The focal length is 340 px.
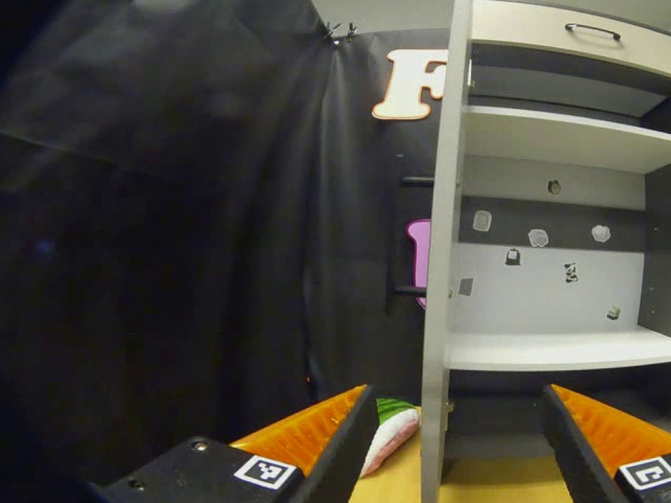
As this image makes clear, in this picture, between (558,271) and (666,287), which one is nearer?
(666,287)

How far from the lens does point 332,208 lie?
9.14 inches

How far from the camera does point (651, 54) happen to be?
0.248 ft

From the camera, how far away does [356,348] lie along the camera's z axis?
0.742 feet

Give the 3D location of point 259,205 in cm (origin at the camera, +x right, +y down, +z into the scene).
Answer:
(-5.2, -3.3, 21.5)

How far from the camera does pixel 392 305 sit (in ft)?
0.708

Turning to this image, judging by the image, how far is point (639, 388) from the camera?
12.5cm

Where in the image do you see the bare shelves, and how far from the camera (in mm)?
(566, 349), 117 mm

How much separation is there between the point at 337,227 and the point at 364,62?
15.1 centimetres

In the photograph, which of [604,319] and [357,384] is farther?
[357,384]

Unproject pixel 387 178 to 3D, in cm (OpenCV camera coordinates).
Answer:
(3.3, -5.6, 21.8)

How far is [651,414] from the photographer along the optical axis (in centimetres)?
9.3

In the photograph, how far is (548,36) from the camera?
0.097 meters

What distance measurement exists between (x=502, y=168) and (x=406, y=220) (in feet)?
0.237

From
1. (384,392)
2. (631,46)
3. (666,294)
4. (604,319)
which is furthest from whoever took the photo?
(384,392)

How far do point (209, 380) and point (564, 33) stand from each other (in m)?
0.286

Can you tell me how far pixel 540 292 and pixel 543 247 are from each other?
0.032 meters

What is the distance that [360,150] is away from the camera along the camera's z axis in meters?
0.226
